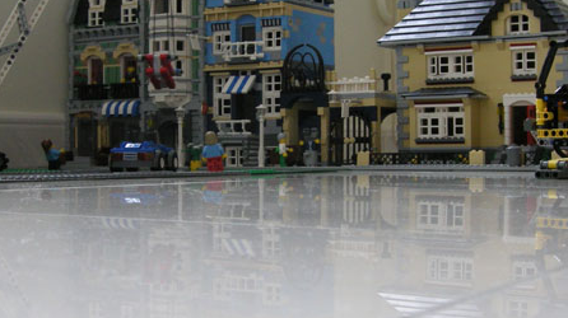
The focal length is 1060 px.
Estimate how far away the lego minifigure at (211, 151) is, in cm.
107.0
